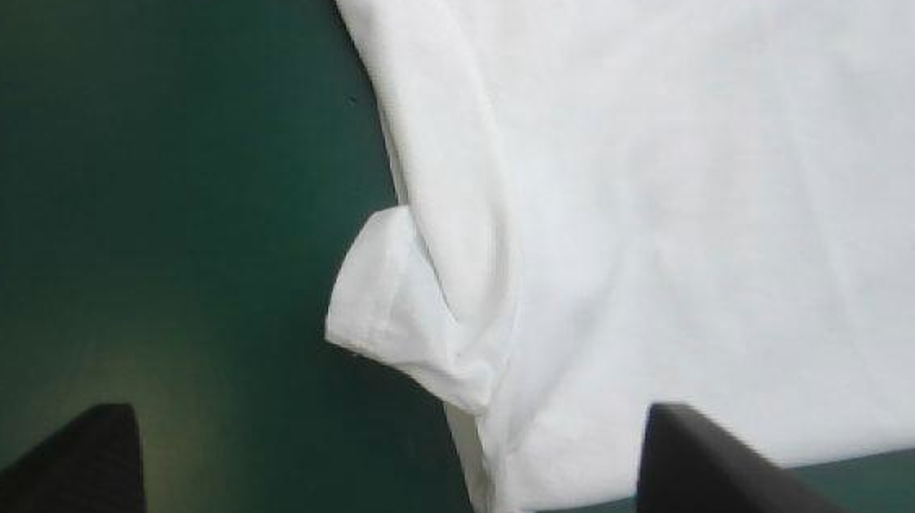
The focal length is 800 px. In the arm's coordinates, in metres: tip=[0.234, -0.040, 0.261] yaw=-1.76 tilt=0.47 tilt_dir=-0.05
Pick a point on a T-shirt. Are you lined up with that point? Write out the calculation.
T-shirt: pixel (646, 101)
Going straight down, the gripper lands at: (424, 389)
Gap right in the image ≈ 0.085 m
Gap up in the image ≈ 0.103 m
Image right, in the arm's axes = (cos(yaw), sin(yaw)) = (cos(-1.76), sin(-1.76)) = (-0.188, -0.982)
Image up, in the arm's axes = (-sin(yaw), cos(yaw)) = (0.982, -0.188)
Move = gap right × image right + gap up × image up = 0.085 × (-0.188, -0.982) + 0.103 × (0.982, -0.188) = (0.085, -0.103) m
New position = tip + move = (0.234, -0.040) + (0.085, -0.103) = (0.319, -0.143) m
Length of the move = √(0.085² + (-0.103)²) = 0.134 m
Lined up (within 0.02 m)? 0.134 ≥ 0.02, so no
